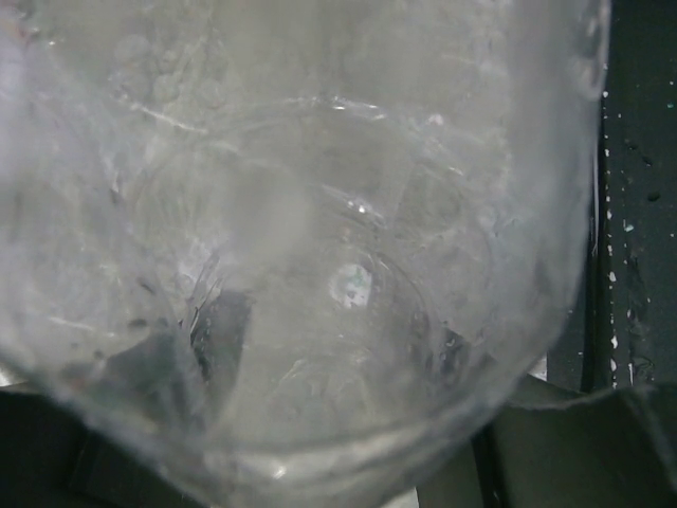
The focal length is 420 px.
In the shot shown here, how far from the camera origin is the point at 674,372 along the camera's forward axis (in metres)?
0.23

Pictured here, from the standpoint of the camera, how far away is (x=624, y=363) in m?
0.24

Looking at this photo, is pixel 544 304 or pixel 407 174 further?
pixel 407 174

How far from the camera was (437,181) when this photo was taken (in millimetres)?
284

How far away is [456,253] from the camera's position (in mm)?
270

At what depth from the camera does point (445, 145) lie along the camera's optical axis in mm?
291

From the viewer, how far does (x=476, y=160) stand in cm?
28.6

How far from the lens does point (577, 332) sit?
0.25 metres

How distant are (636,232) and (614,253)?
0.059 ft

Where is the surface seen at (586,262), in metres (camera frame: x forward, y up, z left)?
(0.260, -0.004, -0.158)

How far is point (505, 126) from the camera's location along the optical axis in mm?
288

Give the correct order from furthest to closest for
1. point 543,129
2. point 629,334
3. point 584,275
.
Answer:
1. point 543,129
2. point 584,275
3. point 629,334

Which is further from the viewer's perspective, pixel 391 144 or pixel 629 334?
pixel 391 144

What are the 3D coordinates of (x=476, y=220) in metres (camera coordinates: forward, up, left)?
(0.274, 0.024, -0.092)

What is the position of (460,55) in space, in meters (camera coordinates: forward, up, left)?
(0.305, 0.149, -0.092)

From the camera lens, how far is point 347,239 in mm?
282

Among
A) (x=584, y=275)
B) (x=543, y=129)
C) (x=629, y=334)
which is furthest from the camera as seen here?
(x=543, y=129)

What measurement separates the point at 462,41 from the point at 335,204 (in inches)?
6.21

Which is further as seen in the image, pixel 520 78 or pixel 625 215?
pixel 520 78

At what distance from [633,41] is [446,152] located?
0.460 ft

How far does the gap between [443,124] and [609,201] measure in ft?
0.39

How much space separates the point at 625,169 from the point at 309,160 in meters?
0.21

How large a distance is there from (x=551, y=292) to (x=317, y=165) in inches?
7.04
